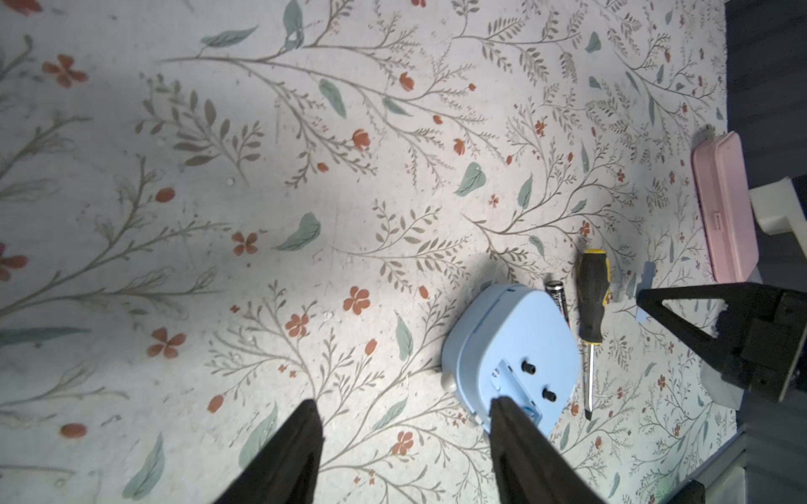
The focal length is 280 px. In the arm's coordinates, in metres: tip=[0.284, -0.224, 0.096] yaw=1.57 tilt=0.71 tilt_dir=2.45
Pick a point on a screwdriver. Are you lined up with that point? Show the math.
Screwdriver: at (592, 270)
Where the gripper would land if it went straight down: (338, 352)
Error right in the picture ~ 0.224 m
Error up in the picture ~ 0.043 m
Picture right, in the arm's axes = (cos(yaw), sin(yaw)) = (cos(1.57), sin(1.57)) = (0.001, 1.000)
Picture up, in the arm's axes = (-sin(yaw), cos(yaw)) = (-1.000, 0.001)
Move = error right * picture right + error up * picture up = 0.224 * (0.001, 1.000) + 0.043 * (-1.000, 0.001) = (-0.043, 0.224) m
New position = tip + move = (0.284, -0.224) + (-0.043, 0.224) = (0.241, 0.000) m
Length of the move = sqrt((-0.043)**2 + 0.224**2) = 0.228 m
Lined up (within 0.02 m)? 0.228 >= 0.02, so no
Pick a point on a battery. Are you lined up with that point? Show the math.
Battery: at (556, 284)
Where the gripper would land if it went straight down: (338, 352)
Error right in the picture ~ 0.187 m
Error up in the picture ~ 0.032 m
Picture right, in the arm's axes = (cos(yaw), sin(yaw)) = (cos(1.57), sin(1.57)) = (0.001, 1.000)
Picture up, in the arm's axes = (-sin(yaw), cos(yaw)) = (-1.000, 0.001)
Move = error right * picture right + error up * picture up = 0.187 * (0.001, 1.000) + 0.032 * (-1.000, 0.001) = (-0.032, 0.187) m
New position = tip + move = (0.284, -0.224) + (-0.032, 0.187) = (0.252, -0.037) m
Length of the move = sqrt((-0.032)**2 + 0.187**2) = 0.190 m
Lined up (within 0.02 m)? 0.190 >= 0.02, so no
